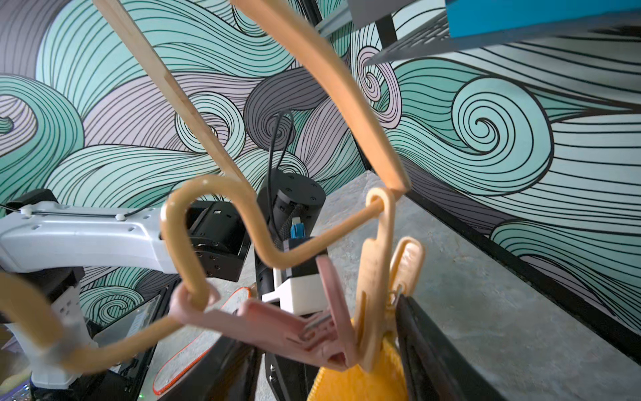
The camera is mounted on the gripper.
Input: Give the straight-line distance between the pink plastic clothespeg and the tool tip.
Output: ~31 mm
